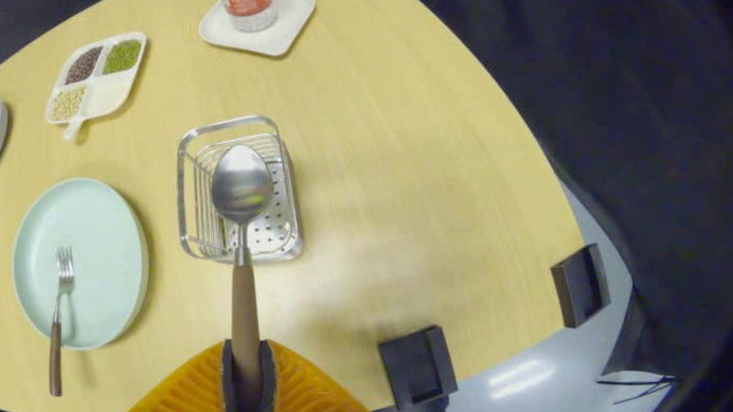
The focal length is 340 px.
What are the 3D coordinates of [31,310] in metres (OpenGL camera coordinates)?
(-0.350, -0.146, -0.219)

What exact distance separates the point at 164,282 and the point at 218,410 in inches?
9.50

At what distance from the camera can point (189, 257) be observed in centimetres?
27.9

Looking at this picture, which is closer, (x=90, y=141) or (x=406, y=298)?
(x=406, y=298)

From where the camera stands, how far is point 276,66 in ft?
1.14

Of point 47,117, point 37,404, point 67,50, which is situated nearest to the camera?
point 37,404

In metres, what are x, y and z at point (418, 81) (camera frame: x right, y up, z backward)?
(0.065, 0.151, -0.347)

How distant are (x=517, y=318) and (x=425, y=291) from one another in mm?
101

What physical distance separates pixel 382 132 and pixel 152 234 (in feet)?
0.83

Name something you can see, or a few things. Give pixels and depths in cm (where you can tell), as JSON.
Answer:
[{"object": "pale green plate", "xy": [104, 228], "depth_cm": 27.2}, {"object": "brown-handled steel spoon", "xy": [240, 191]}, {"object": "wire cutlery holder", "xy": [285, 228]}]

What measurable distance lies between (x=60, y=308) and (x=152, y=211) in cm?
17.5

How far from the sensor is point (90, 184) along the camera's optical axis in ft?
0.88

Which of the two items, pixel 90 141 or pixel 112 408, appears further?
pixel 90 141

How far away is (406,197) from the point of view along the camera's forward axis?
30.7cm

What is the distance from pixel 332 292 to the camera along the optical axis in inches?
10.98

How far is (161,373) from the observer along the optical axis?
0.793ft

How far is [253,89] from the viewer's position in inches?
13.27

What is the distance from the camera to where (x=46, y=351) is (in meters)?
0.23
